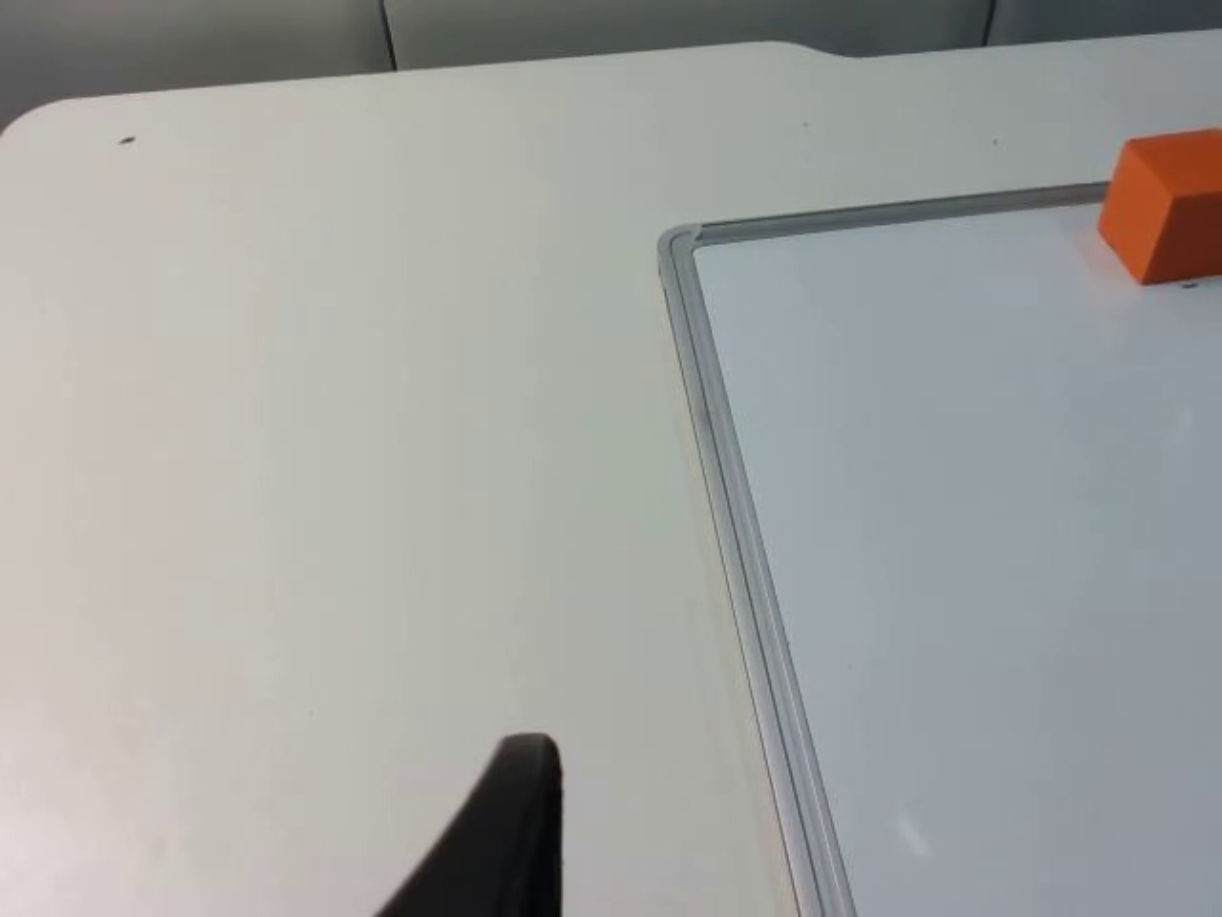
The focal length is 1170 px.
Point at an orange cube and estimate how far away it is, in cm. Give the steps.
Position in the image: (1165, 201)
Opposite edges: (1160, 134), (1160, 281)
Span in pixels = 281 - 134 = 147 px
Real span ≈ 6.9 cm
Distance = focal length · real span / span in pixels = 1170 · 6.9 / 147 = 54.9 cm
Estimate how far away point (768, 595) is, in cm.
46.1
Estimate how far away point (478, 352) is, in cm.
56.4
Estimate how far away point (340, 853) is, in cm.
39.6
